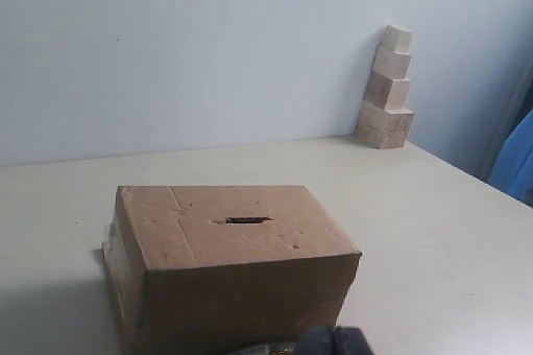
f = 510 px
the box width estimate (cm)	15.6
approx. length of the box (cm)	22.1
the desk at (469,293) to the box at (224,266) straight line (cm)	36.3
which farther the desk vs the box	desk
